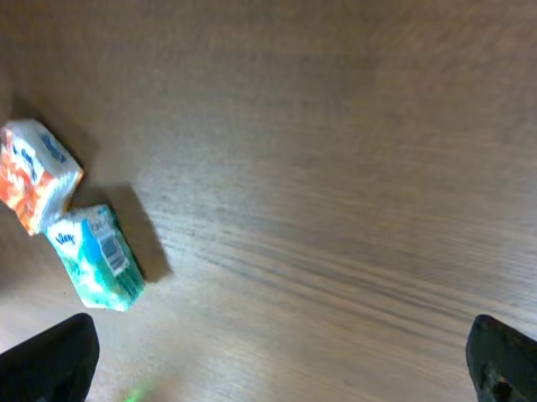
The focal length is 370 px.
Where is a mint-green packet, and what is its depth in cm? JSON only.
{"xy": [86, 238], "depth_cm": 24.4}
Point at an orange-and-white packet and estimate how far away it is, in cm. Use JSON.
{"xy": [38, 176], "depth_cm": 24.3}
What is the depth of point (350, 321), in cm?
21.2
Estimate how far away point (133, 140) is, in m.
0.227
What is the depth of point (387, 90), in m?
0.151
